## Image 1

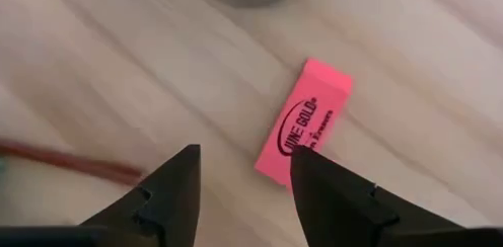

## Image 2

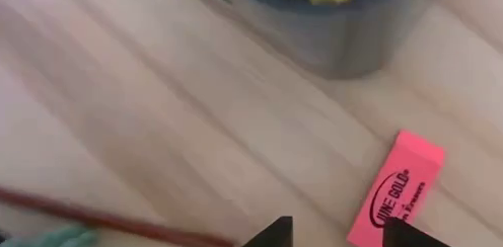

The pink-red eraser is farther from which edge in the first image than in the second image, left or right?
right
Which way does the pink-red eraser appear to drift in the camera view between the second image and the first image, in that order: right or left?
left
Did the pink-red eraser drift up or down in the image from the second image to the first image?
up
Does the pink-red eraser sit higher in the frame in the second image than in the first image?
no
